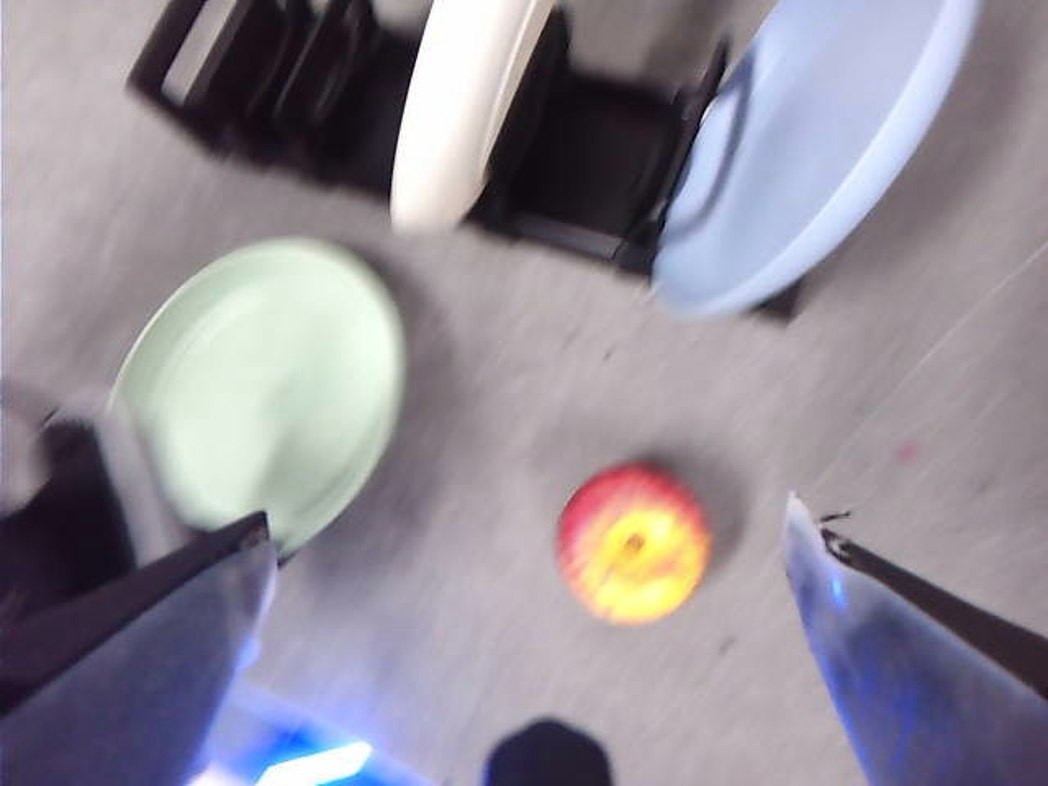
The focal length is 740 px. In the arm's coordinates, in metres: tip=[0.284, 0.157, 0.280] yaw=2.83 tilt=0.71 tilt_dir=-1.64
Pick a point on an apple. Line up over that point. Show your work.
Apple: pixel (634, 542)
Where the gripper would land: (631, 595)
Error right in the image ≈ 0.006 m
Error up in the image ≈ 0.021 m
Image right, in the arm's axes = (cos(yaw), sin(yaw)) = (cos(2.83), sin(2.83)) = (-0.952, 0.307)
Image up, in the arm's axes = (-sin(yaw), cos(yaw)) = (-0.307, -0.952)
Move = error right × image right + error up × image up = 0.006 × (-0.952, 0.307) + 0.021 × (-0.307, -0.952) = (-0.012, -0.018) m
Target = tip + move = (0.284, 0.157) + (-0.012, -0.018) = (0.272, 0.139) m
Distance to move = √((-0.012)² + (-0.018)²) = 0.022 m
Lined up to begin with (within 0.02 m)? 0.022 ≥ 0.02, so no
